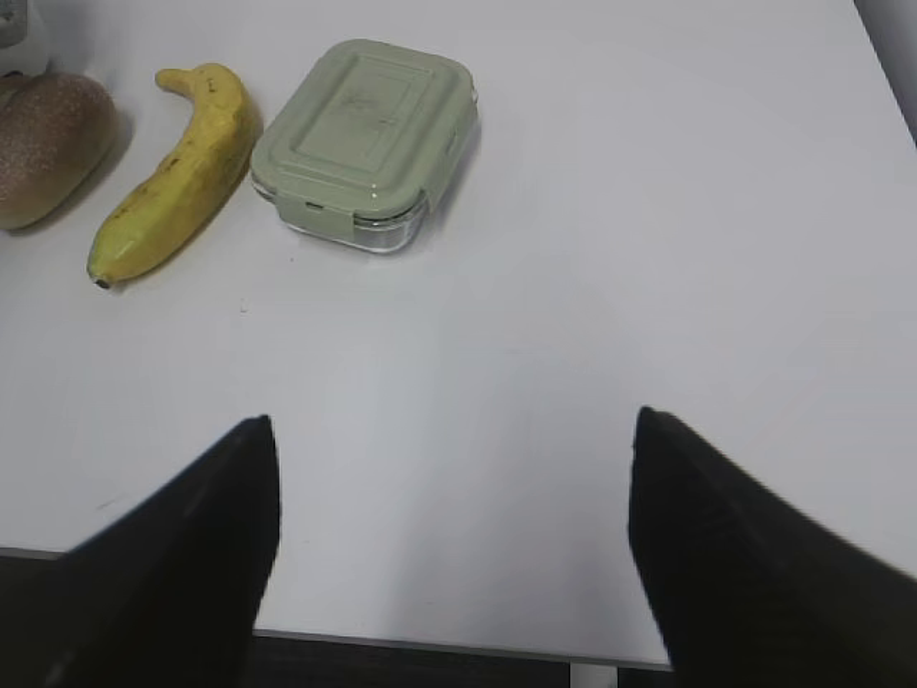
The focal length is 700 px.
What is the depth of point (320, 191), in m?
0.376
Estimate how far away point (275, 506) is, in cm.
11.7
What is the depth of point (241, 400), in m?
0.370
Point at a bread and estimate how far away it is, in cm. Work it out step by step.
Pixel: (59, 118)
Endpoints: (58, 75), (58, 204)
Apparent span = 204 - 75 = 129 px
Actual span ≈ 7.6 cm
Depth = focal length · actual span / apparent span = 700 · 7.6 / 129 = 41.2 cm
